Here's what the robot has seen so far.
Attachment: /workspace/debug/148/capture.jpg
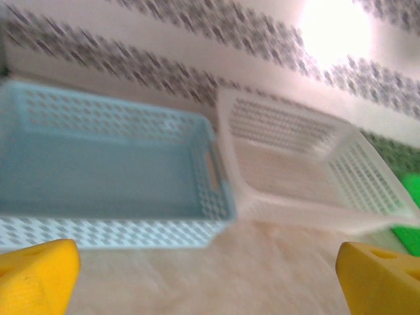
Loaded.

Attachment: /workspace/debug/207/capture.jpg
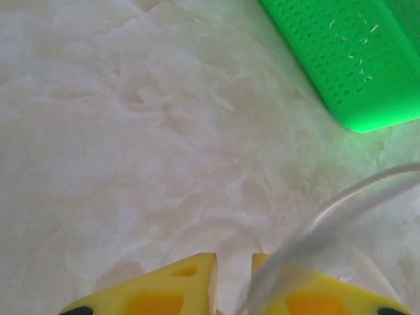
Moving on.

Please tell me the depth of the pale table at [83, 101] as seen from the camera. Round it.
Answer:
8 inches from the camera.
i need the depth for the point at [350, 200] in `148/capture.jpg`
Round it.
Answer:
Approximately 20 inches.
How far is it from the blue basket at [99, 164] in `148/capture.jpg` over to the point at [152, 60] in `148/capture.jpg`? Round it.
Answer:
9 inches
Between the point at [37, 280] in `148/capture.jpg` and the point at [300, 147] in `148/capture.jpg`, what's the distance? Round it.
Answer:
Estimated: 23 inches.
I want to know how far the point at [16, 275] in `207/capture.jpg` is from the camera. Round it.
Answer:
I'd estimate 6 inches.
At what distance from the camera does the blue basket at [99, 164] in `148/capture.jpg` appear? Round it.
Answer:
Roughly 16 inches.
